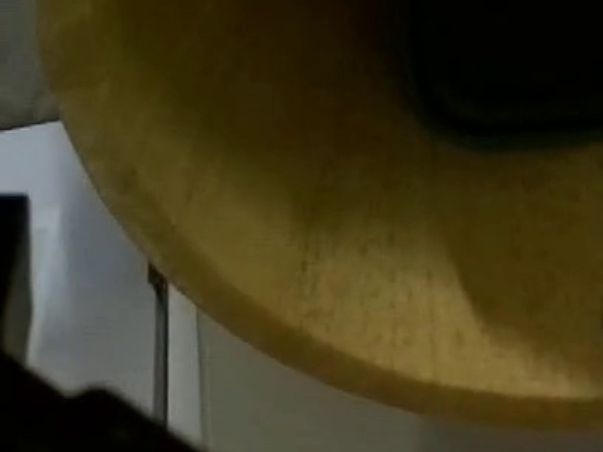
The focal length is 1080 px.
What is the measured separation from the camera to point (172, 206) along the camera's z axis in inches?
11.71

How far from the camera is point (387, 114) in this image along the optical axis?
0.389 metres

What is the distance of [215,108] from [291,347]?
7.4cm

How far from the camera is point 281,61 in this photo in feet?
1.177

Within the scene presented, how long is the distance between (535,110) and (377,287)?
9.4cm

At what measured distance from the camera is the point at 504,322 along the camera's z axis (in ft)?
1.170

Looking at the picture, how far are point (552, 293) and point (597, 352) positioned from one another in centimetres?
2.3

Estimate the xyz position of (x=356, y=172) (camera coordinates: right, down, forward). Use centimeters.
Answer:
(1.7, -1.8, 36.6)

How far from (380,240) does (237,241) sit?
59mm

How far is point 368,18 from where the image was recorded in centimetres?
39.7

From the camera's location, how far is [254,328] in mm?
320

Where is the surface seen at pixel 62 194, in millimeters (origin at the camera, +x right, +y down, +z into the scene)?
(-259, -33, 1157)

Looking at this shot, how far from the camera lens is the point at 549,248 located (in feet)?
1.238

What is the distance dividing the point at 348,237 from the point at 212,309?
0.056 meters

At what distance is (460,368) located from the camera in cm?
34.2

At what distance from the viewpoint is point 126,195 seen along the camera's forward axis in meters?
0.288

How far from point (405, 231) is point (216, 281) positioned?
80 mm

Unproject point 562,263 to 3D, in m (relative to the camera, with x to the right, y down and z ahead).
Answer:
(0.083, 0.011, 0.375)
